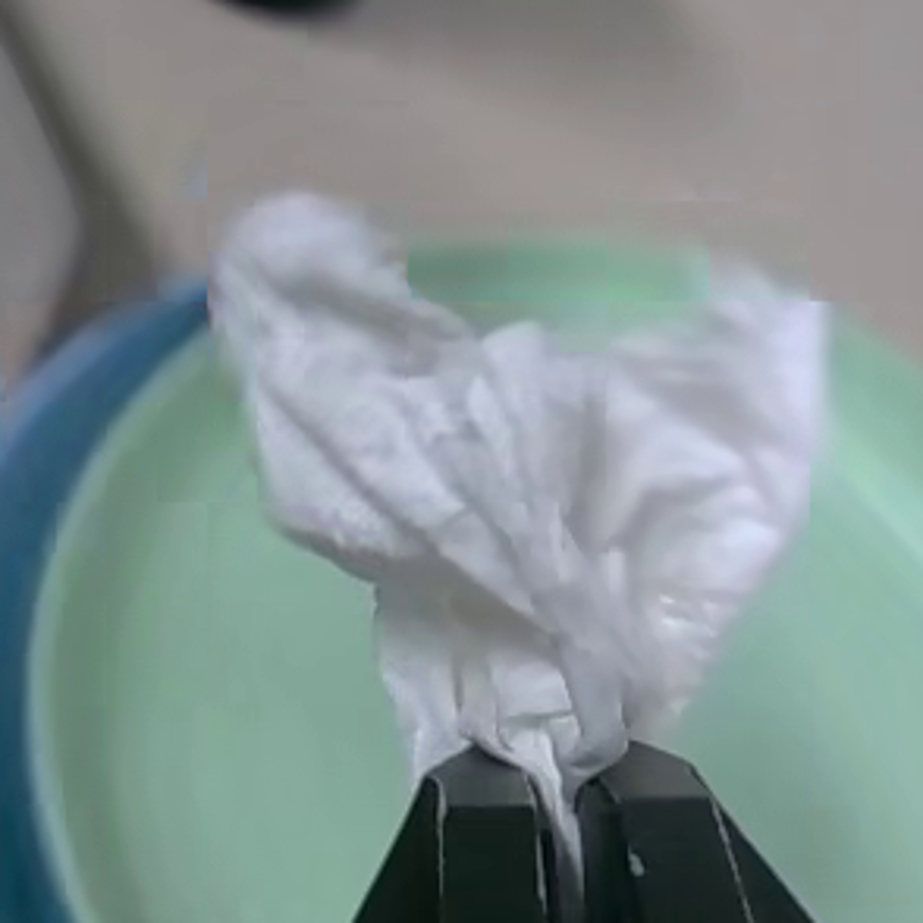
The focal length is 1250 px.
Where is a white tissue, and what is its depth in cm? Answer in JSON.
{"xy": [557, 510], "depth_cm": 9.6}
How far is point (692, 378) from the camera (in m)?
0.10
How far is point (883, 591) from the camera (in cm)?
24.3
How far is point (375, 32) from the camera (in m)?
0.30
